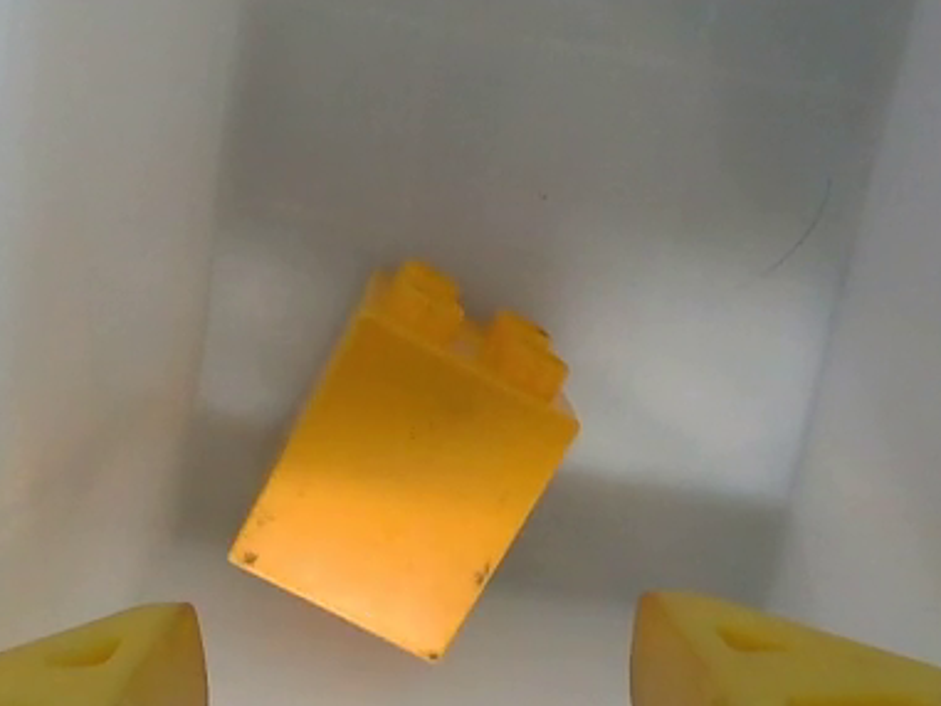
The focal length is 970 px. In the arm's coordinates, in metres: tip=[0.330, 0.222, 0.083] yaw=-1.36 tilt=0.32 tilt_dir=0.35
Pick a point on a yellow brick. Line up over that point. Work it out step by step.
Yellow brick: at (435, 430)
Spot straight below the gripper: (428, 527)
Error right in the image ~ 0.001 m
Error up in the image ~ 0.013 m
Image right, in the arm's axes = (cos(yaw), sin(yaw)) = (cos(-1.36), sin(-1.36)) = (0.209, -0.978)
Image up, in the arm's axes = (-sin(yaw), cos(yaw)) = (0.978, 0.209)
Move = error right * image right + error up * image up = 0.001 * (0.209, -0.978) + 0.013 * (0.978, 0.209) = (0.013, 0.002) m
Goal = tip + move = (0.330, 0.222) + (0.013, 0.002) = (0.343, 0.224) m
Distance to move = sqrt(0.013**2 + 0.002**2) = 0.013 m
Already lined up (within 0.02 m)? 0.013 < 0.02, so yes
